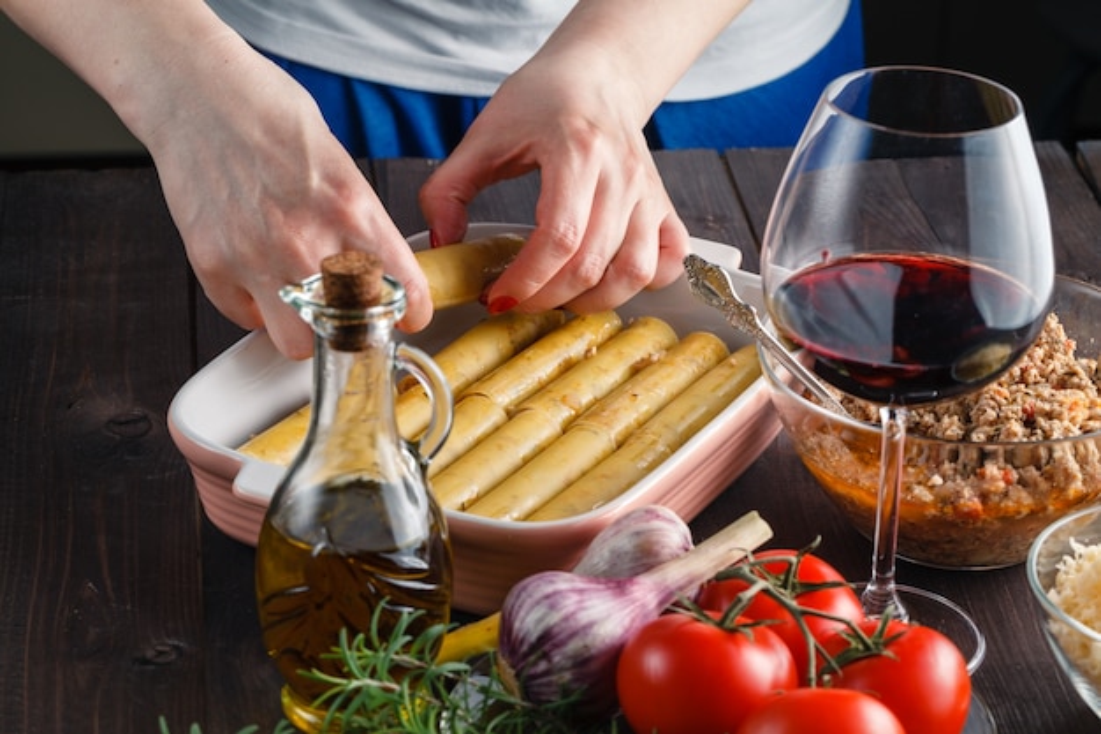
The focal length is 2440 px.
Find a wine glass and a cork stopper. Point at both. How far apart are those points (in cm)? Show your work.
Wine glass: at (910, 252), depth ≈ 88.8 cm
Cork stopper: at (350, 293), depth ≈ 81.2 cm
Difference in the image plane ≈ 19.8 cm
Depth difference = 88.8 - 81.2 = 7.6 cm
Distance = sqrt(difference in the image plane^2 + depth difference^2) = sqrt(19.8^2 + 7.6^2) = 21.2 cm
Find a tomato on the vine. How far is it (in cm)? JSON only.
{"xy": [799, 594], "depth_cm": 84.9}
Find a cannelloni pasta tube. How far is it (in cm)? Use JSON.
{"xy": [600, 428], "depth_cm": 106.8}
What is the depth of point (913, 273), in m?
0.881
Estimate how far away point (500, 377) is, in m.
1.119
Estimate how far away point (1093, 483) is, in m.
0.980
